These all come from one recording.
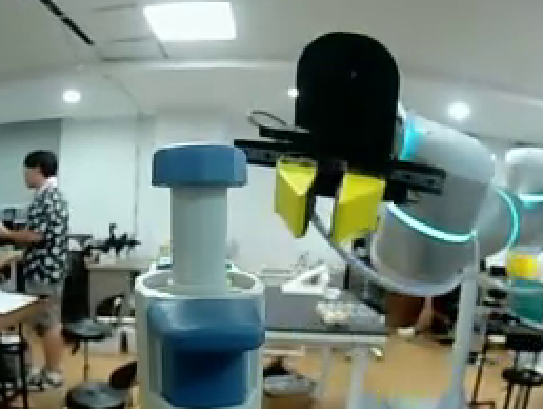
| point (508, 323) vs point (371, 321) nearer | point (371, 321) |
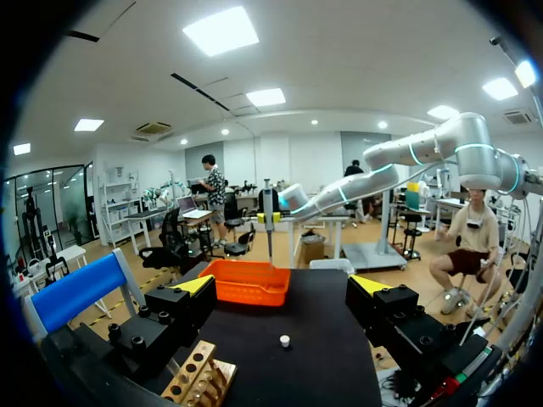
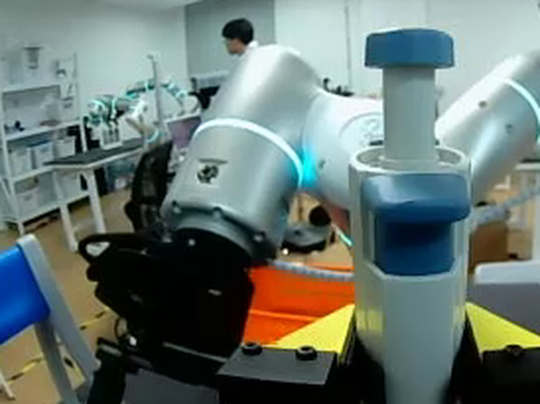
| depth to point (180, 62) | 6.43 m |
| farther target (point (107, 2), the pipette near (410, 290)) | point (107, 2) |
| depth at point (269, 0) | 5.45 m |
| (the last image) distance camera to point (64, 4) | 4.33 m |
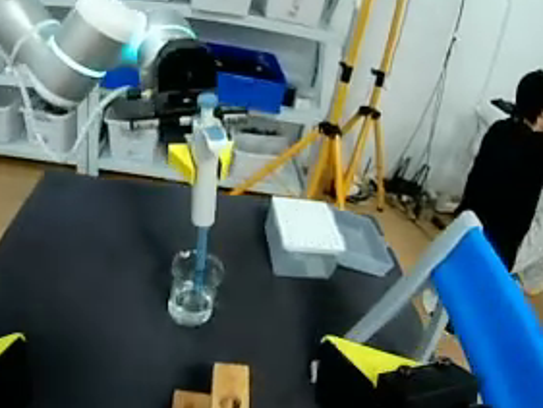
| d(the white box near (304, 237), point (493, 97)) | 2.60 m |
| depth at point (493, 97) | 2.55 m |
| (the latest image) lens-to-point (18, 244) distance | 0.54 m |
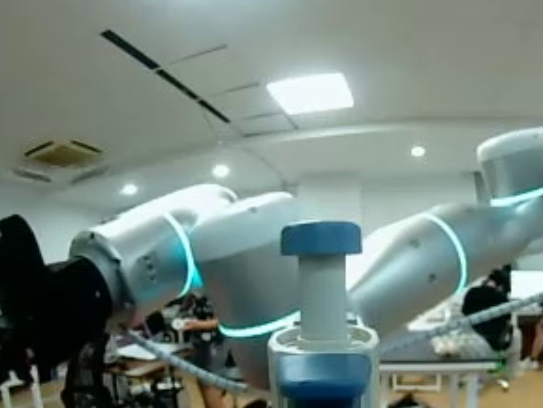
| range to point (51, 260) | 4.89 m |
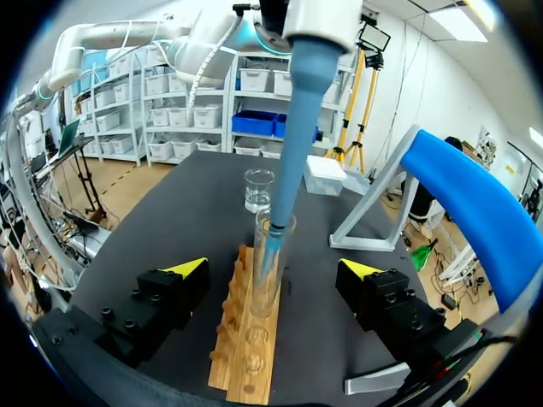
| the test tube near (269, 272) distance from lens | 0.11 m |
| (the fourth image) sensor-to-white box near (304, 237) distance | 0.64 m |
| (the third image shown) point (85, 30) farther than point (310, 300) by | 4.04 m |
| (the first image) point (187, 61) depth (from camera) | 3.74 m |
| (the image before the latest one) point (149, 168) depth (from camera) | 4.46 m |
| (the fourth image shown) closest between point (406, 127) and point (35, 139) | point (35, 139) |
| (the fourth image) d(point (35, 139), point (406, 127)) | 2.28 m |
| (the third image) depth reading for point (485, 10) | 4.18 m |
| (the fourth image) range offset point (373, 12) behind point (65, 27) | 1.65 m |
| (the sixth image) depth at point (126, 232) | 0.30 m |
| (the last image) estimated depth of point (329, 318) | 0.23 m |
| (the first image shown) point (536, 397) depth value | 2.90 m |
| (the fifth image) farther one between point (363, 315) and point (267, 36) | point (267, 36) |
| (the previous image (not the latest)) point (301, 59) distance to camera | 2.70 m |
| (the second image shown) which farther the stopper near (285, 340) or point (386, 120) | point (386, 120) |
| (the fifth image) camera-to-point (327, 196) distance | 5.24 m |
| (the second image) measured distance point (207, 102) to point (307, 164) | 3.32 m |
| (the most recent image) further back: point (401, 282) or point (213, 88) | point (213, 88) |
